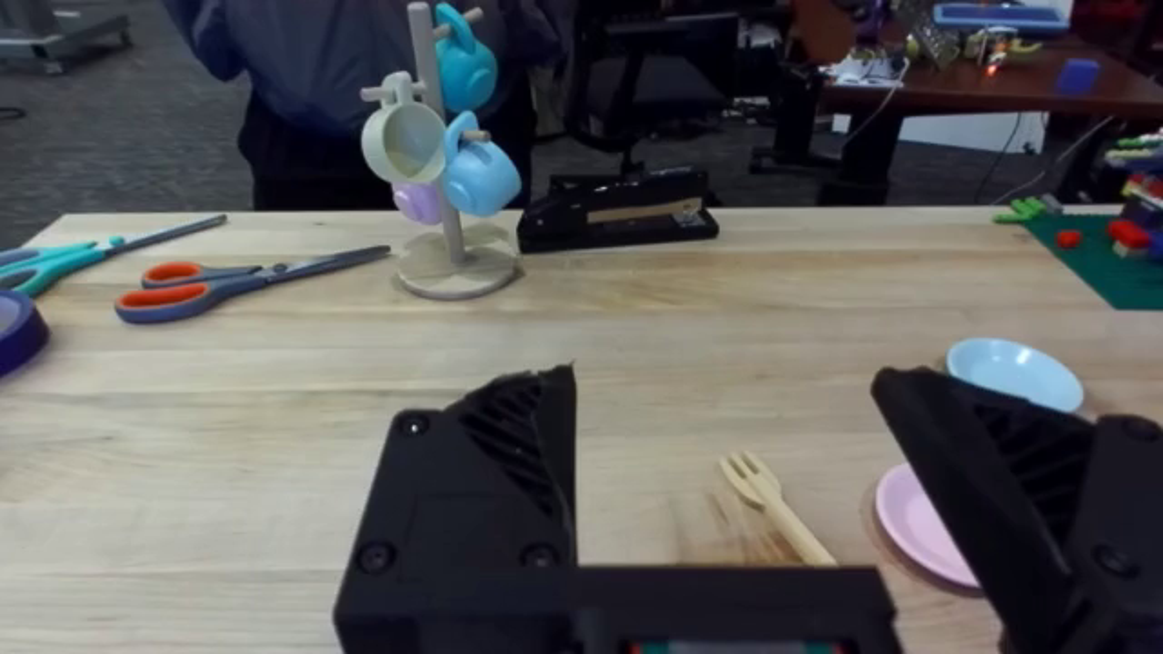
[request] What's the overall length of the black stapler @ (x=644, y=209)?
[A] 56 mm
[B] 33 mm
[C] 96 mm
[D] 163 mm
[reply] [D] 163 mm
[request] Would you say the black stapler @ (x=644, y=209) is wider than 30 mm?
[A] Yes
[B] No
[reply] [A] Yes
[request] Who is nearer to the camera, the pale wooden fork or the black stapler @ (x=644, y=209)?
[A] the pale wooden fork
[B] the black stapler
[reply] [A] the pale wooden fork
